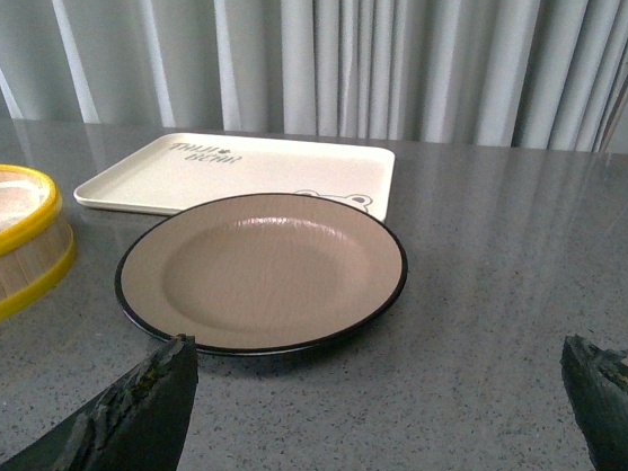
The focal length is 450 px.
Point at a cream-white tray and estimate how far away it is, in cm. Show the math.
Position in the image: (182, 171)
Opposite edges: (103, 171), (391, 178)
Span in the image = √((391 - 103)² + (178 - 171)²) = 288 px
True span ≈ 38.4 cm
Distance from the camera = focal length × true span / span in the image = 450 × 38.4 / 288 = 60.0 cm
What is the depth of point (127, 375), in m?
0.081
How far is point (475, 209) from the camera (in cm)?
54.1
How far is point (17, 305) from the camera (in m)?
0.360
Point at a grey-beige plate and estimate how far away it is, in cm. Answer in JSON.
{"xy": [262, 273], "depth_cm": 38.0}
